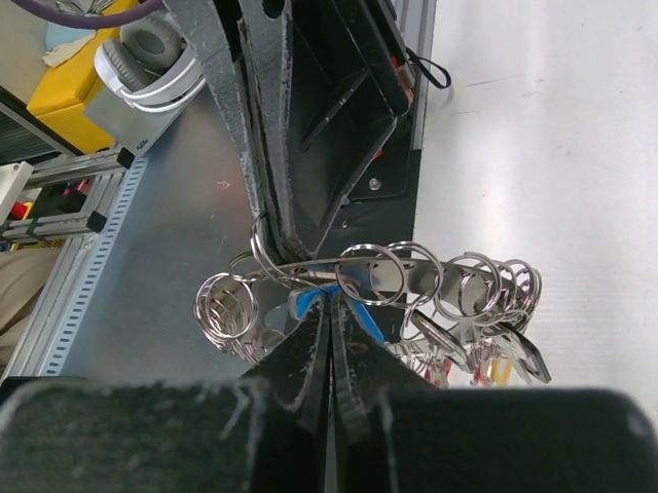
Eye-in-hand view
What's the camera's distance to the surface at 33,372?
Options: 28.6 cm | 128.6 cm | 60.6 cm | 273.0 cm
60.6 cm

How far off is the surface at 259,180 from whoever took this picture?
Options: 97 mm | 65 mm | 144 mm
144 mm

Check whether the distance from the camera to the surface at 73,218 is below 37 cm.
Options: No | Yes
No

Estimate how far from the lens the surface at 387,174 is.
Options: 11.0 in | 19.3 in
19.3 in

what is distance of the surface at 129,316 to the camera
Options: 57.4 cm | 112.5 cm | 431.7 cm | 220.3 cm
57.4 cm

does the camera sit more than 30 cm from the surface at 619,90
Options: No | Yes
Yes

